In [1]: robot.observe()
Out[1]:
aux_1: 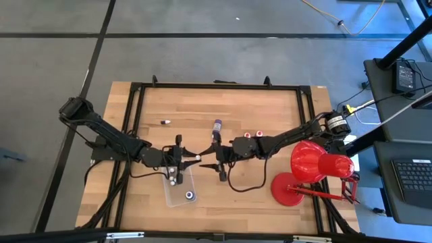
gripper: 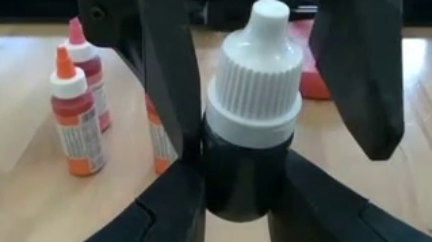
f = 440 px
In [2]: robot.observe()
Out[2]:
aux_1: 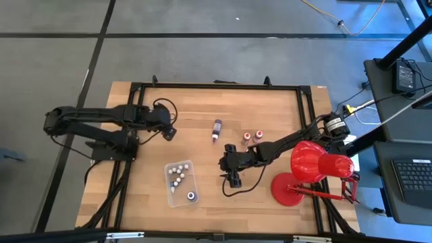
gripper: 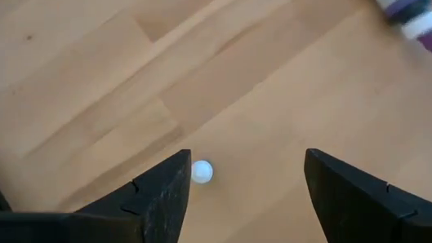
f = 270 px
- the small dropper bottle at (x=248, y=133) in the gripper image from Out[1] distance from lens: 84 mm
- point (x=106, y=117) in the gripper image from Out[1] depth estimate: 435 mm
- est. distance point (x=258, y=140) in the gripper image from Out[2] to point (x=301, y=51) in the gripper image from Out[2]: 97 mm
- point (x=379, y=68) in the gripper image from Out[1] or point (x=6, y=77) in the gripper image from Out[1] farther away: point (x=6, y=77) in the gripper image from Out[1]
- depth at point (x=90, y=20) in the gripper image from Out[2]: 255 mm
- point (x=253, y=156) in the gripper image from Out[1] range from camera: 87 mm
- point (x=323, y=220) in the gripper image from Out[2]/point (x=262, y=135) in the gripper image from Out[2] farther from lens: point (x=262, y=135) in the gripper image from Out[2]
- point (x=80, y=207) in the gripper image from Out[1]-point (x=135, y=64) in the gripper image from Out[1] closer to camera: point (x=135, y=64) in the gripper image from Out[1]
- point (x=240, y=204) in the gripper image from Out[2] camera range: 235 mm
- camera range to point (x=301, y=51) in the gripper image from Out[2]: 254 mm
